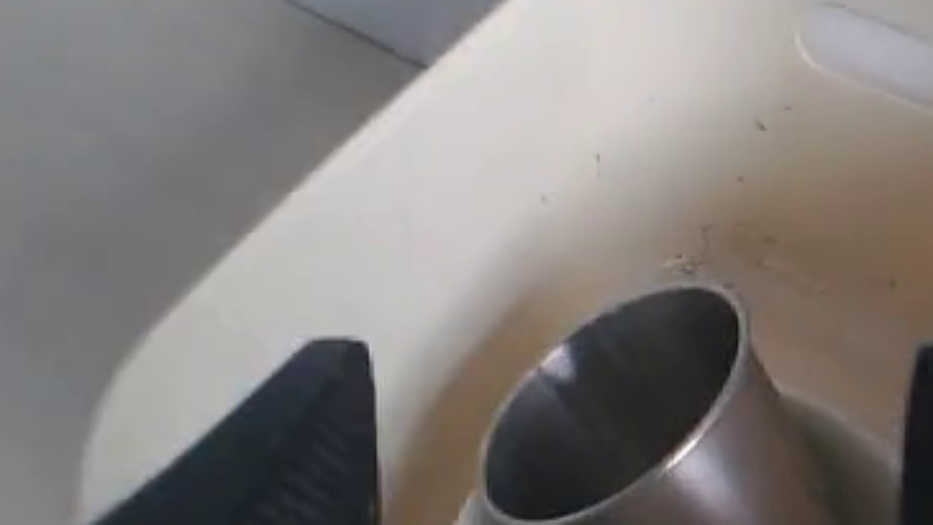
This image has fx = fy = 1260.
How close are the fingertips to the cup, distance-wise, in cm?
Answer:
~16.4 cm
